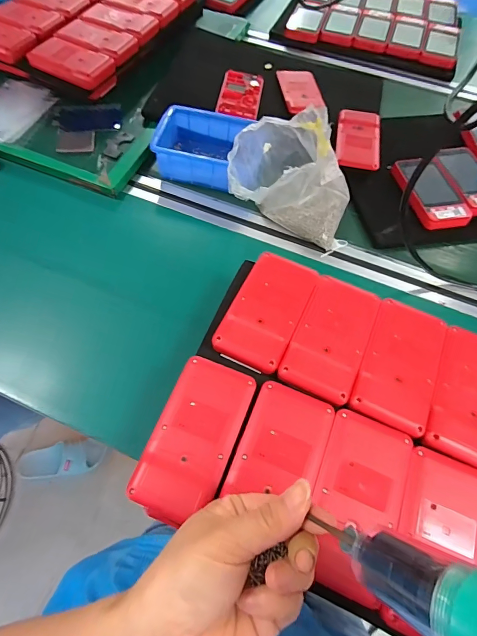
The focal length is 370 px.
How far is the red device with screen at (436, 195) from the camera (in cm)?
49.7
